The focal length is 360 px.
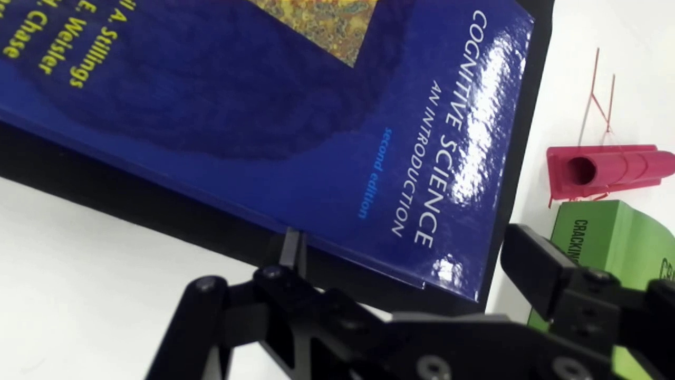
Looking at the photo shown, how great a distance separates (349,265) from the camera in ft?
0.655

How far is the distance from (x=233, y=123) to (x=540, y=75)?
27.0 cm

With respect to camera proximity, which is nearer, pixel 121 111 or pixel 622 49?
pixel 121 111

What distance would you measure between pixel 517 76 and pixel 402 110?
90mm

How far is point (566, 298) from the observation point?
0.316 feet

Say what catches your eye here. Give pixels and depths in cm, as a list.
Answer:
- green book (596, 243): 26.1 cm

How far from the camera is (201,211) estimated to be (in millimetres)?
164

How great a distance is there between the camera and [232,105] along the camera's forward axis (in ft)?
0.447

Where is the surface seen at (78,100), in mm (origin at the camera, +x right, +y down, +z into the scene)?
(-80, -28, 115)

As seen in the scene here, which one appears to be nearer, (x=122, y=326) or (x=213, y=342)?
(x=213, y=342)

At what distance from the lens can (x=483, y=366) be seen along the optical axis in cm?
7.5

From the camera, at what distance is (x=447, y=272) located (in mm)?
174

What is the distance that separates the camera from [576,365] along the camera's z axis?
0.070 m

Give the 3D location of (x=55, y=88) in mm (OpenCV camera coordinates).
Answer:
(-86, -31, 112)

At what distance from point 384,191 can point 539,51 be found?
229 mm

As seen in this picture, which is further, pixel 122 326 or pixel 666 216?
pixel 666 216

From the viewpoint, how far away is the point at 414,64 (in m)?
0.177
